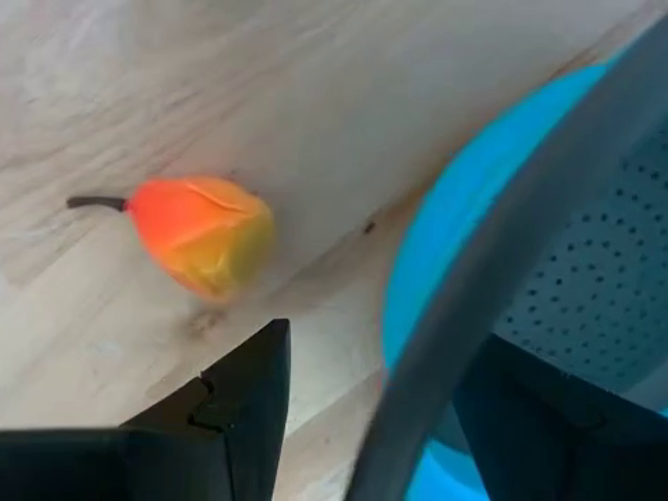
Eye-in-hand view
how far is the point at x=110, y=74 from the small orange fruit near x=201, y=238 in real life 47 mm
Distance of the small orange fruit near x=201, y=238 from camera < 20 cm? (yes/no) Yes
